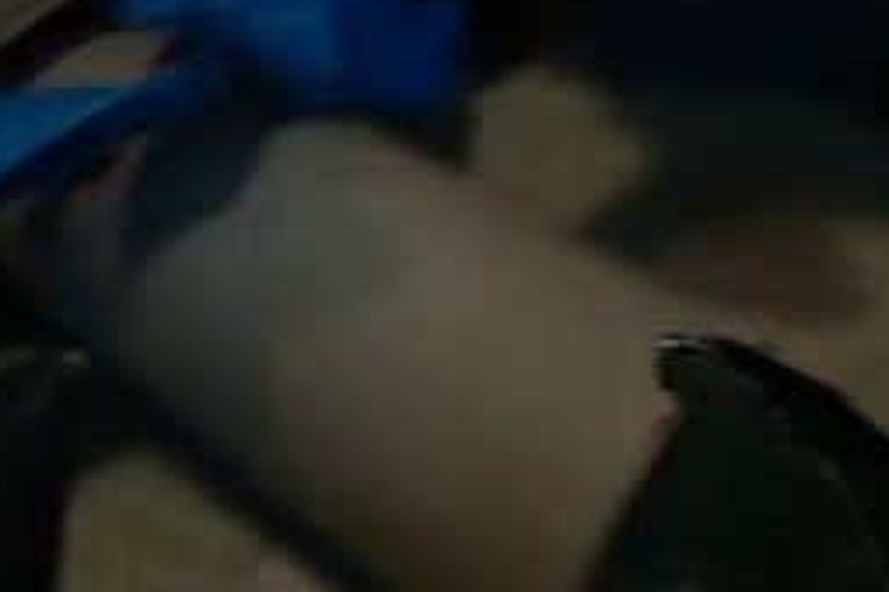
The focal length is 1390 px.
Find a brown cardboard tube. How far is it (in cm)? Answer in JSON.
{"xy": [393, 355], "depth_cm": 12.6}
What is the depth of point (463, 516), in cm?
12.0
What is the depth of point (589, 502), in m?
0.114
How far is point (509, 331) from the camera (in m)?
0.124
